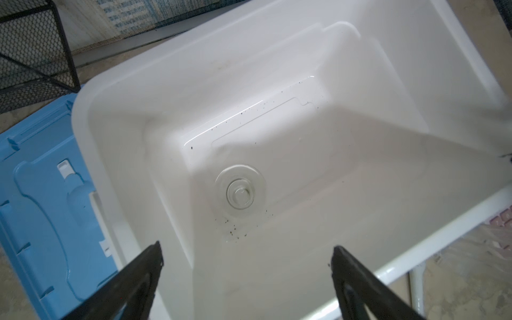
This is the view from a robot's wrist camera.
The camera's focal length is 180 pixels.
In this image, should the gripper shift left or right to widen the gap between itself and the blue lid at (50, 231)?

right

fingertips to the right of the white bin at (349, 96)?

No

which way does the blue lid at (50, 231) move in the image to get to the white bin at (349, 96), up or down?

up

